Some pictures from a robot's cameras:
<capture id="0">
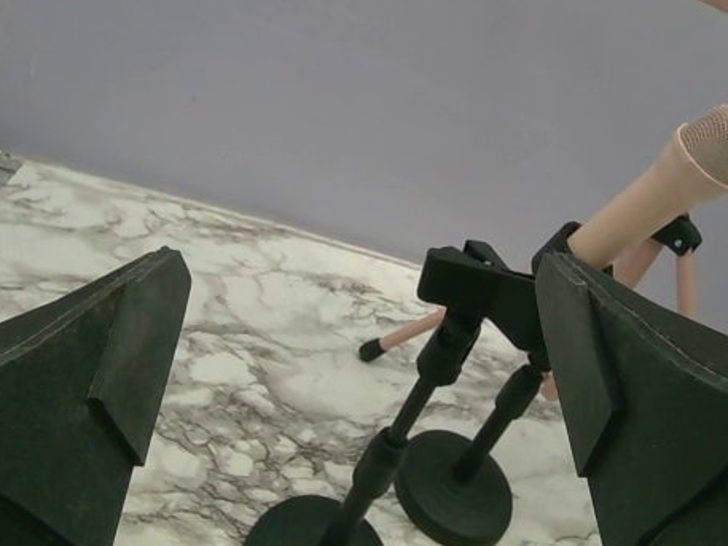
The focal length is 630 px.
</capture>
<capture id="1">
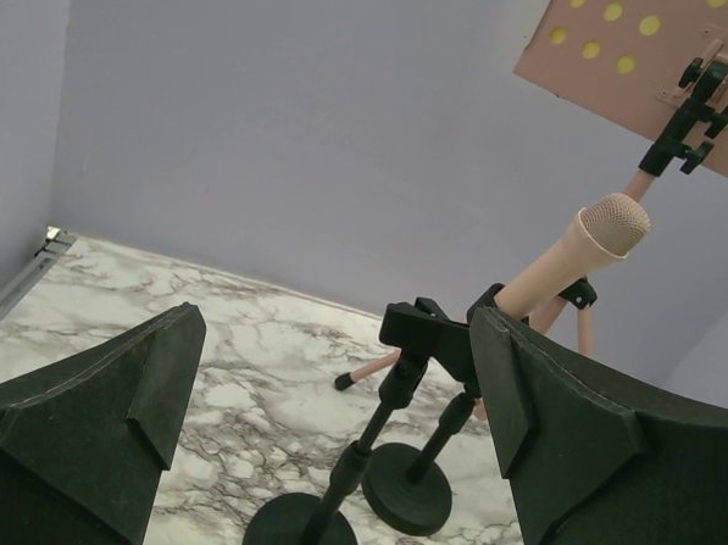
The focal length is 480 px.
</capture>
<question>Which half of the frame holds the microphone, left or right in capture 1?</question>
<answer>Right.</answer>
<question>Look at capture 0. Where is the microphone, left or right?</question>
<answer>Right.</answer>
